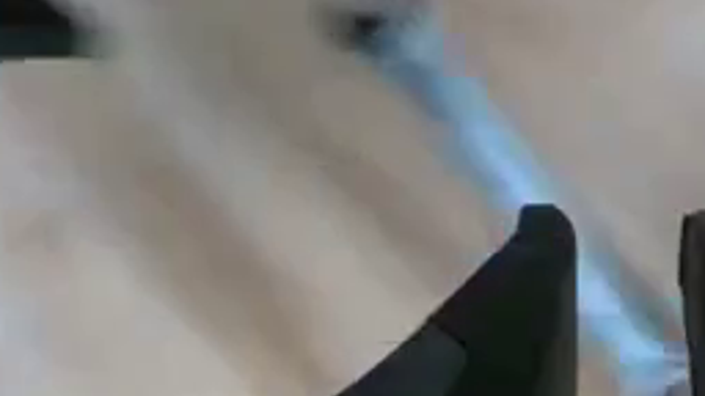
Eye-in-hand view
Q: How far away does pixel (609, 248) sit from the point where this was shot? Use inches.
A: Depth: 6.0 inches.
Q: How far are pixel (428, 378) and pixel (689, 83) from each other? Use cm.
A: Straight line: 9.5 centimeters.
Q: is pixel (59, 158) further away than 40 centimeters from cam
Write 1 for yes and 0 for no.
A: 0
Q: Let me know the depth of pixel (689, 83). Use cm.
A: 14.0 centimeters, roughly.
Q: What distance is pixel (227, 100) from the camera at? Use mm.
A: The camera is 202 millimeters from pixel (227, 100).
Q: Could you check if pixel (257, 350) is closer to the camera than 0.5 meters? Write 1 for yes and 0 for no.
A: 1
